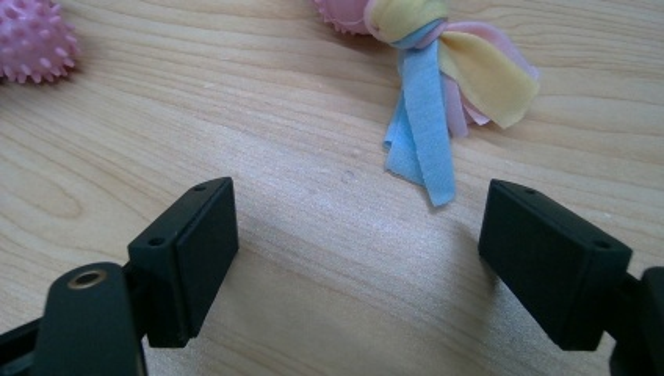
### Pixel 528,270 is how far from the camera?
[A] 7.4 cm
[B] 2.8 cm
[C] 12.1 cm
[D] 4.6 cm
A

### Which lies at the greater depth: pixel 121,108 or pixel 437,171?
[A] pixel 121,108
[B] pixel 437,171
A

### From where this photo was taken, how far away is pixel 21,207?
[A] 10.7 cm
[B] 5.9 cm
A

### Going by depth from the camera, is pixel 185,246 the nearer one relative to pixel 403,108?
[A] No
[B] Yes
B

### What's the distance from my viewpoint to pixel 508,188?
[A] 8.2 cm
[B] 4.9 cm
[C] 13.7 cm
A

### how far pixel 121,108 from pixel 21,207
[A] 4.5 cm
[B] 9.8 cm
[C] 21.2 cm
A

